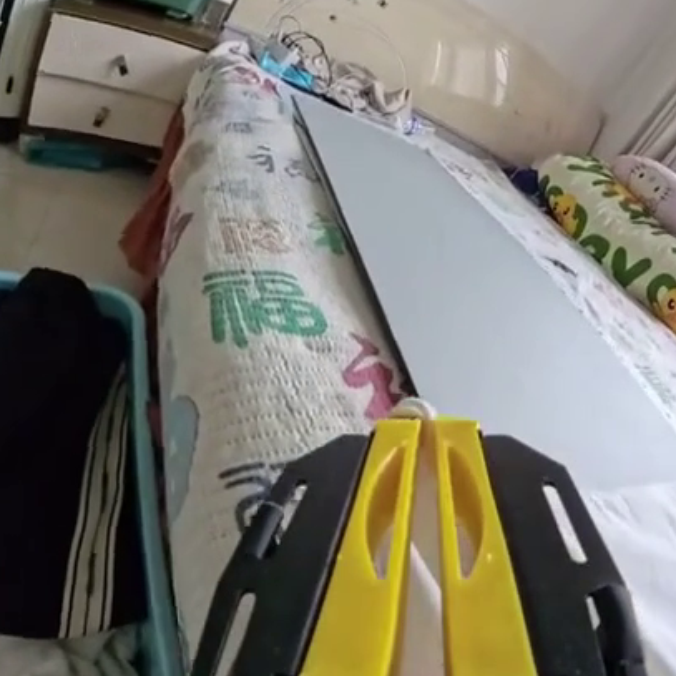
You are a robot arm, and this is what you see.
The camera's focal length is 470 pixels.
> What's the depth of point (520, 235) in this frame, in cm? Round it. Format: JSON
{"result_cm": 142}
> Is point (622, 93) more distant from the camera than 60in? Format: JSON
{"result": true}
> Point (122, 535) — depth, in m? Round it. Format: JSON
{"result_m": 0.50}
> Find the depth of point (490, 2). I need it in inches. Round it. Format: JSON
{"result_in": 91}
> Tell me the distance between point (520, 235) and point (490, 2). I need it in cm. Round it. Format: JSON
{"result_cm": 192}
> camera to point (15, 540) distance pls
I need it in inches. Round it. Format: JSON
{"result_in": 16}
